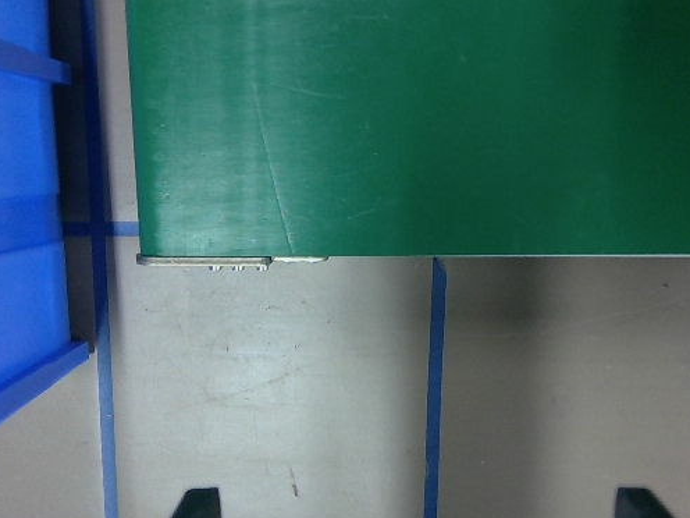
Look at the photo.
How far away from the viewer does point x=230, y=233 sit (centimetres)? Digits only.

38.5

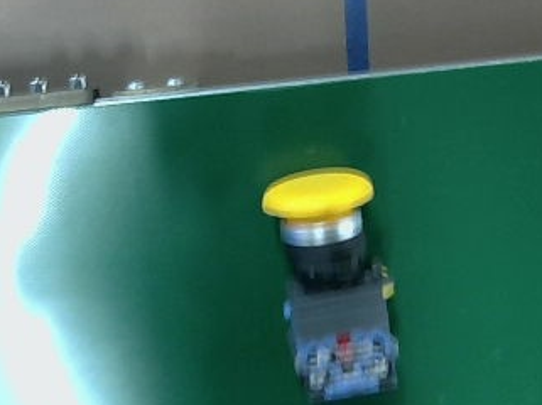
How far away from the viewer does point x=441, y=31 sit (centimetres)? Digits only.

36.0

